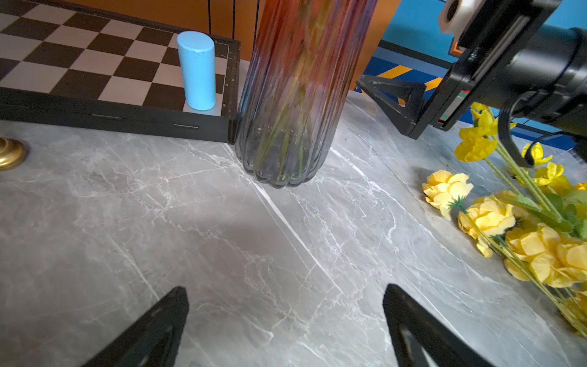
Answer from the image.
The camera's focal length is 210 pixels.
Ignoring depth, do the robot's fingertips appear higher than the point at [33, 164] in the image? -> no
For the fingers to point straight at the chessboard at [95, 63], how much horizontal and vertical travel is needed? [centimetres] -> 20 centimeters left, 9 centimeters up
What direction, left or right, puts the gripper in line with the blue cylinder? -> left
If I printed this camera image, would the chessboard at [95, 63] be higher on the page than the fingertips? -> yes
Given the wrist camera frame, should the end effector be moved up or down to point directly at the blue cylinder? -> up
